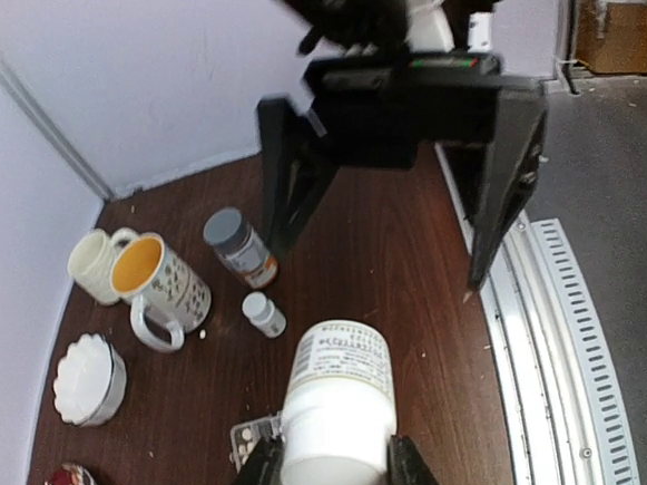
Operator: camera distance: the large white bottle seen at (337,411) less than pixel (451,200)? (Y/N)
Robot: Y
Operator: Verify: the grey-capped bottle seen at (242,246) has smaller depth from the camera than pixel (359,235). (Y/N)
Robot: Y
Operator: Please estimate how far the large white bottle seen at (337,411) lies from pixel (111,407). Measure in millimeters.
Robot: 478 mm
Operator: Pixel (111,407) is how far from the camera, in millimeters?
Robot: 420 mm
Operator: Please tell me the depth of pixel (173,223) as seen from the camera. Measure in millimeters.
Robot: 629 mm
